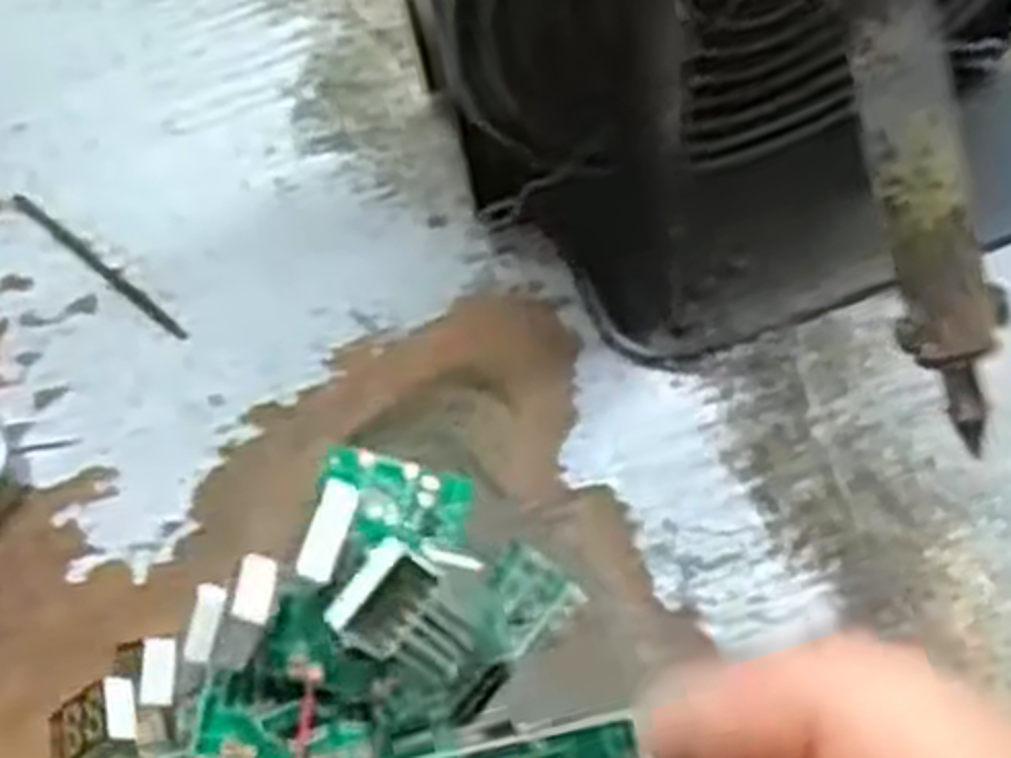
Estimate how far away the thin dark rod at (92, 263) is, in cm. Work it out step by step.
Edge pixels: (14, 195), (186, 338)
Actual span ≈ 4.7 cm
Apparent span = √((186 − 14)² + (338 − 195)²) = 224 px
Focal length ≈ 1530 px
Depth = focal length × actual span ÷ apparent span = 1530 × 4.7 ÷ 224 = 32.1 cm
